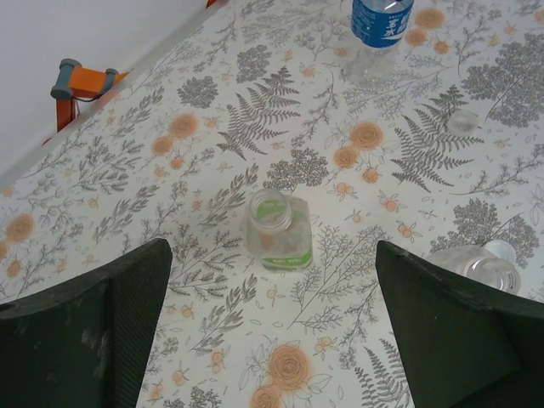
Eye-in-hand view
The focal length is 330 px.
Question: Are the camera and the surface at (520, 138) more than 20 cm apart? Return a boolean.
Answer: true

Question: Depth of the surface at (345, 298) minus depth of the surface at (425, 345)?
Answer: approximately 26.9 cm

Question: distance the green bottle located at (276, 232) and the surface at (249, 71)
Answer: approximately 32.2 cm

Question: I need the actual distance from the surface at (520, 138) to the surface at (522, 75), not the on-screen one.
Answer: approximately 9.6 cm

Question: How far does the camera sit from the green bottle located at (276, 232)?
Answer: approximately 25.6 cm

Question: Tell me the distance from the camera to the surface at (499, 72).
Answer: approximately 43.3 cm

